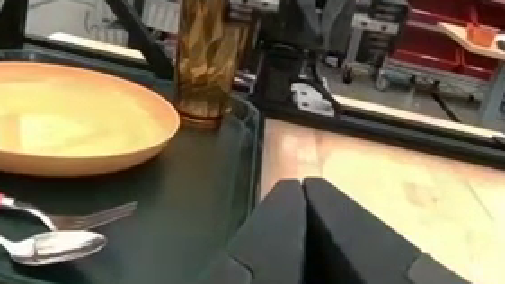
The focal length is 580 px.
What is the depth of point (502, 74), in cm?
274.4
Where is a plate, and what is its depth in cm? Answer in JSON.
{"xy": [45, 119], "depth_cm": 58.9}
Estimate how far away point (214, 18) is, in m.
0.64
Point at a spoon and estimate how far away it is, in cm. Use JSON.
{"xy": [53, 248], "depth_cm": 37.3}
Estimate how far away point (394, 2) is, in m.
0.58
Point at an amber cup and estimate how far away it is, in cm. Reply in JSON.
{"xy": [212, 36], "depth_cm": 64.7}
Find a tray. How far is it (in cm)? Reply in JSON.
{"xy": [193, 187], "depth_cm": 52.7}
